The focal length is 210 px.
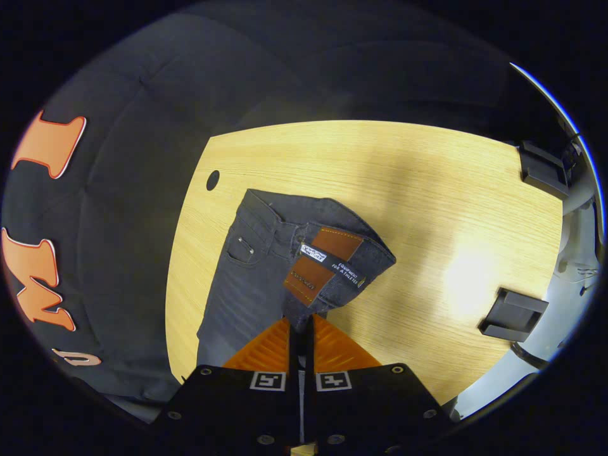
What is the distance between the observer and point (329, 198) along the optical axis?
254mm

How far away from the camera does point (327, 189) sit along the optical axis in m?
0.264

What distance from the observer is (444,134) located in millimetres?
183

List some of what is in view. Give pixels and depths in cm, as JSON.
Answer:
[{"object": "jeans", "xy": [265, 266], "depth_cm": 28.0}]

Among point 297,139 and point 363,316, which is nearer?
point 363,316

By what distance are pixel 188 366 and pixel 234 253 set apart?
47.9cm

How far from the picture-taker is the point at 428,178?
19.3 cm

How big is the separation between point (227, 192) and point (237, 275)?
19.7 centimetres

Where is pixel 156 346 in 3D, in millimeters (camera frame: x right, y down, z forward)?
(-563, 510, 490)

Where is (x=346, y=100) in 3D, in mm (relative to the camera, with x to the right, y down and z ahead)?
(168, -558, 626)

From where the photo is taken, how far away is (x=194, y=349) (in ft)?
1.225

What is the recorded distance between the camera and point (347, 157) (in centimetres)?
25.7

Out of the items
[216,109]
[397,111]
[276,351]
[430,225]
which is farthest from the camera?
[397,111]

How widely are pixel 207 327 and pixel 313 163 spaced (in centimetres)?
41.0

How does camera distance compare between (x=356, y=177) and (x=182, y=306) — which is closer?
(x=356, y=177)

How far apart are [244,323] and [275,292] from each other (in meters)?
0.096

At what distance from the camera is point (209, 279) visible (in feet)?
1.205

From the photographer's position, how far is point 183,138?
44.5 centimetres
